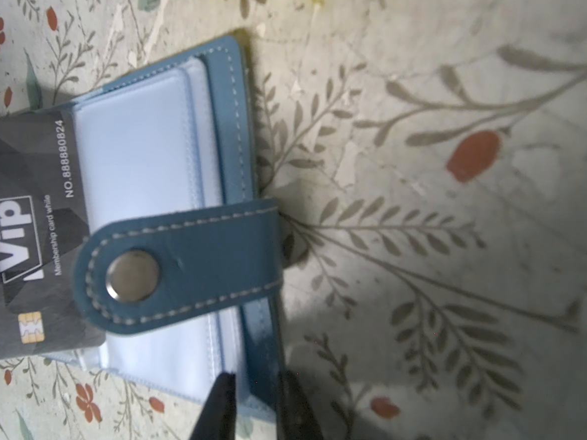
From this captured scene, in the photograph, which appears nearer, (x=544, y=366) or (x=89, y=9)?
(x=544, y=366)

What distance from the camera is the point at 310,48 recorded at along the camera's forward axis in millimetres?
83

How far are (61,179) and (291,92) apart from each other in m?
0.096

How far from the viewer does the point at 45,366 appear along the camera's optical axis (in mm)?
160

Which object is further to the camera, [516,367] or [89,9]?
[89,9]

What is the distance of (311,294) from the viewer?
0.093 m

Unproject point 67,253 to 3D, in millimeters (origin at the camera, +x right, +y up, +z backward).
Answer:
(-89, -12, -123)

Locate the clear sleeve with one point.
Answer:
(131,157)

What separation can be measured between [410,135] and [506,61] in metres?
0.021

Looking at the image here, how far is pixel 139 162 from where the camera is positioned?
108 millimetres

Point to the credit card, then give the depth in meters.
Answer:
(24, 198), 0.116 meters

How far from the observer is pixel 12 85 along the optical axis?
0.464ft

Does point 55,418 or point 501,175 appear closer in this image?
point 501,175

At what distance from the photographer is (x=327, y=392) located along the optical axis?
95mm

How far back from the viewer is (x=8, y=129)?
0.111m

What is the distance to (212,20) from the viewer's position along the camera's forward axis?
93 mm

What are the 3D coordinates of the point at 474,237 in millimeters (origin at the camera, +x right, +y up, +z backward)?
(37, -3, -75)

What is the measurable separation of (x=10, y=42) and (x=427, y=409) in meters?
0.207

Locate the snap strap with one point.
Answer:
(187, 264)

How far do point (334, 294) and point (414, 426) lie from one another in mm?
34
